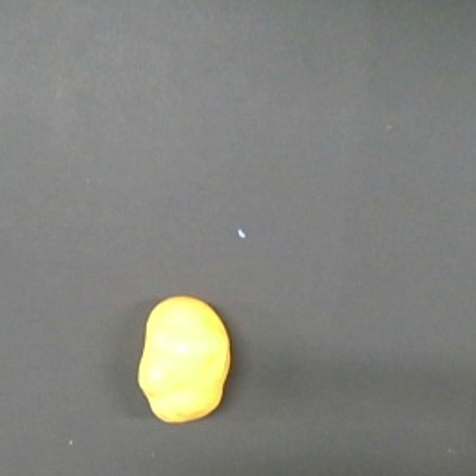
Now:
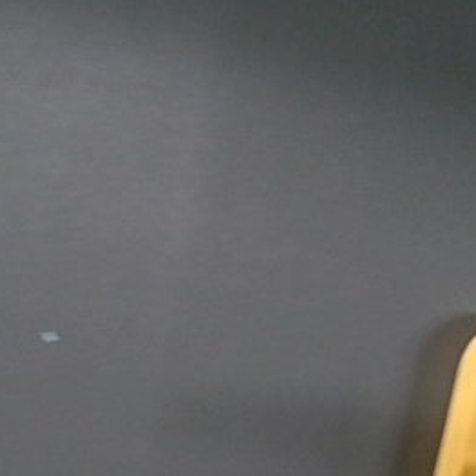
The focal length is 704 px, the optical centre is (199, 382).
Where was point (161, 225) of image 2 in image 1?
[333, 124]
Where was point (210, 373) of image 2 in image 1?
[382, 251]
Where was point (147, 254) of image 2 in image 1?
[321, 152]
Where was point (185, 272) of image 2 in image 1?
[355, 164]
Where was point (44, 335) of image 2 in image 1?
[236, 234]
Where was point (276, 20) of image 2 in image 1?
out of view
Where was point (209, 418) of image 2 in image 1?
[383, 291]
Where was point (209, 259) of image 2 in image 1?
[375, 150]
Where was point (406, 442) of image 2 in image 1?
out of view
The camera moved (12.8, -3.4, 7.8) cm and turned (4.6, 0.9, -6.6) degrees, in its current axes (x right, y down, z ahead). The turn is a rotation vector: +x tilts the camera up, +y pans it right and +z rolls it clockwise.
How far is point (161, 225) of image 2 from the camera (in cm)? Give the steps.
Same point in image 1: (333, 124)
Lens distortion: small
Corrected for the turn = (333, 124) rotated by (-4.6, -0.9, 6.6) degrees = (343, 203)
Disparity in x = 343 - 161 = 182 px
Pixels from centre = 343 - 199 = 144 px
Depth = (focal length * move right - pixels from centre * move ahead) / disparity = (704 * 12.8 - 144 * 7.8) / 182 = (9011.2 - 1123.2) / 182 = 7888 / 182 = 43.3 cm
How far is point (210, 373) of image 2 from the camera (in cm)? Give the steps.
Same point in image 1: (382, 251)
Lens distortion: small
Corrected for the turn = (382, 251) rotated by (-4.6, -0.9, 6.6) degrees = (379, 330)
Disparity in x = 379 - 210 = 169 px
Pixels from centre = 379 - 199 = 180 px
Depth = (focal length * move right - pixels from centre * move ahead) / disparity = (704 * 12.8 - 180 * 7.8) / 169 = (9011.2 - 1404) / 169 = 7607.2 / 169 = 45.0 cm
